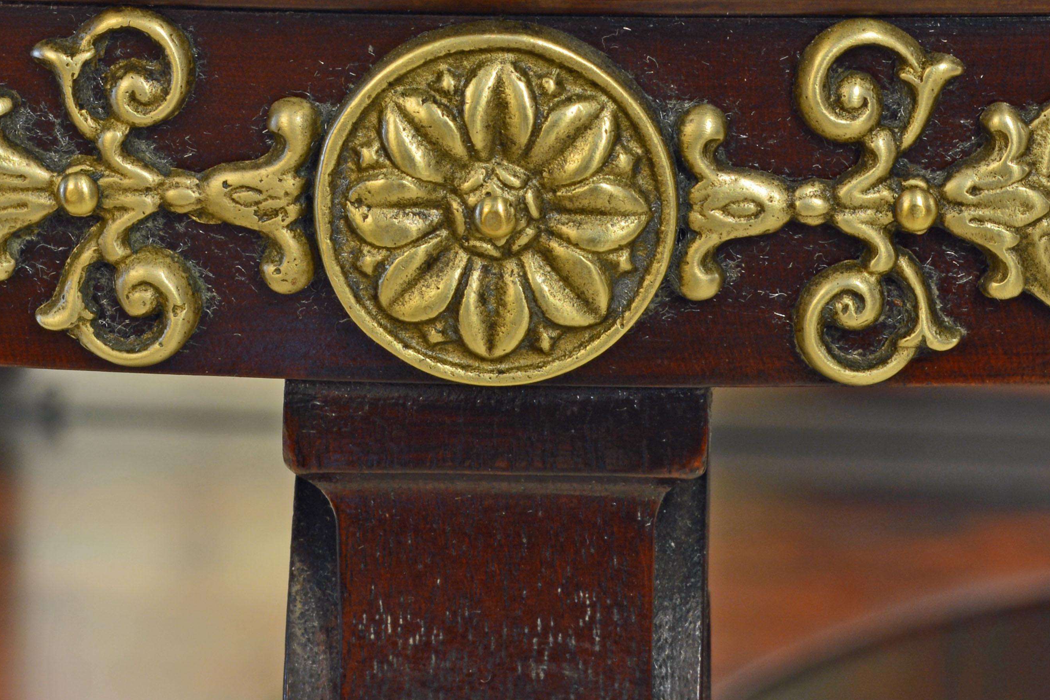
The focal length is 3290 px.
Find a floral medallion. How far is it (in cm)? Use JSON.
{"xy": [498, 204], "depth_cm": 40.6}
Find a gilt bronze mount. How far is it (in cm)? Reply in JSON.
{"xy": [506, 202], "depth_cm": 40.7}
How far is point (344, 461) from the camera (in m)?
0.433
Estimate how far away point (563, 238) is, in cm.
40.9
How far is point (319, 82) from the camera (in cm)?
41.0
